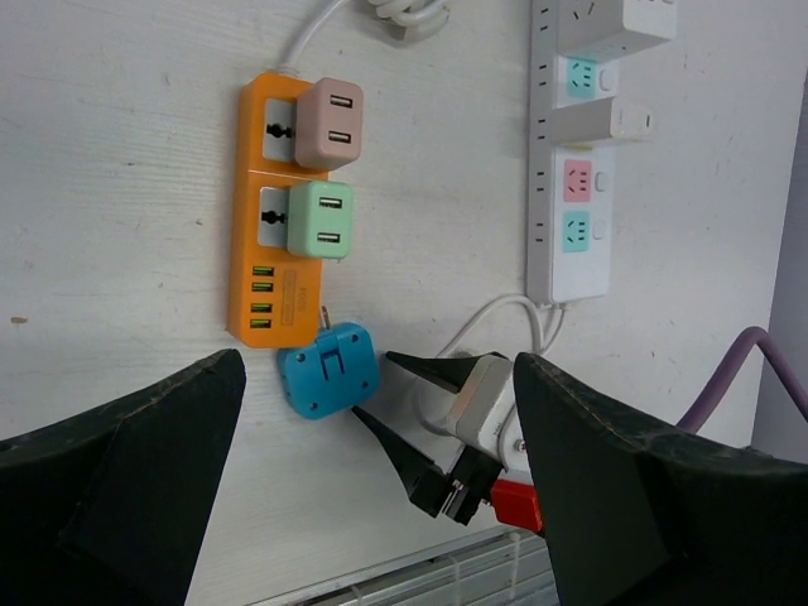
Question: Is the blue adapter @ (x=330, y=375) sitting left or right of the fingertips?
Answer: left

Question: Tell me if the orange power strip @ (x=273, y=312) is further right than the fingers.
Answer: no

Question: How far to the left or right of where the gripper is pointing is the green plug @ (x=321, y=205)?
Answer: 1.3 inches to the left

Question: The orange power strip @ (x=273, y=312): how far in front of the fingers, along the direction the hand points?
Answer: approx. 4.1 inches

